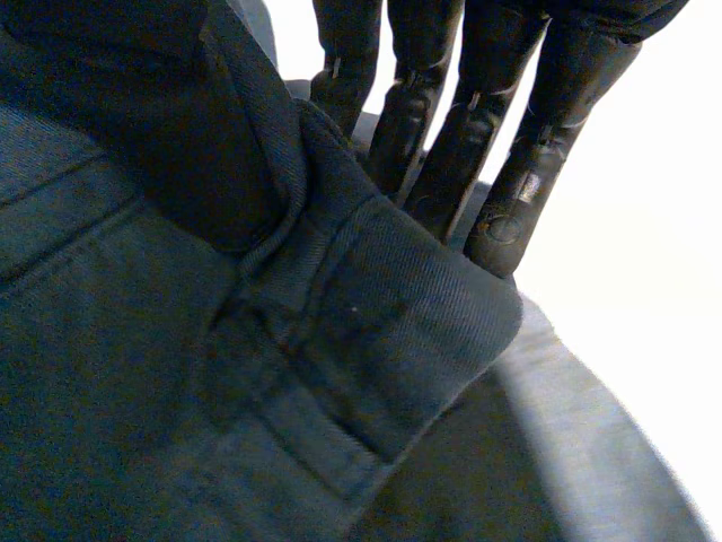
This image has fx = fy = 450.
1. What's nearer the camera in this picture, point (570,216) or point (684,258)?
Options: point (684,258) | point (570,216)
point (684,258)
2. Say the depth of point (680,383).
Options: 26.8 inches | 40.1 inches | 18.0 inches | 12.0 inches
18.0 inches
3. Estimate the distance from the camera to point (700,234).
Options: 8.2 inches | 17.6 inches | 3.8 inches | 1.8 inches
17.6 inches
4. I need to know: is point (635,314) nearer the camera than point (656,382) is?
Options: No | Yes
No
5. From where this photo was taken, how far away is point (666,369)?
Options: 51.0 inches | 30.2 inches | 86.1 inches | 17.9 inches
17.9 inches
6. How far apart, point to point, are point (666,369) and point (570,216)?
Options: 30.4 inches | 7.7 inches | 15.3 inches
7.7 inches
